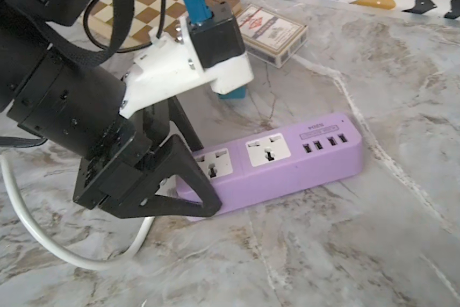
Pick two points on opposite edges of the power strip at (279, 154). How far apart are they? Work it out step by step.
Real span: about 5.1 cm
Edges: (273, 131), (291, 192)
Span in the image = sqrt((291 - 273)^2 + (192 - 131)^2) = 64 px
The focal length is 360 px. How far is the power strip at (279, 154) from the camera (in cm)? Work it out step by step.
Distance = focal length * real span / span in the image = 360 * 5.1 / 64 = 28.7 cm
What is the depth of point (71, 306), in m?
0.284
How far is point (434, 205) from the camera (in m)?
0.301
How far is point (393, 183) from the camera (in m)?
0.316
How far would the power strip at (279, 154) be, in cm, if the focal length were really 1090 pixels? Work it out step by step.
Distance = focal length * real span / span in the image = 1090 * 5.1 / 64 = 86.9 cm
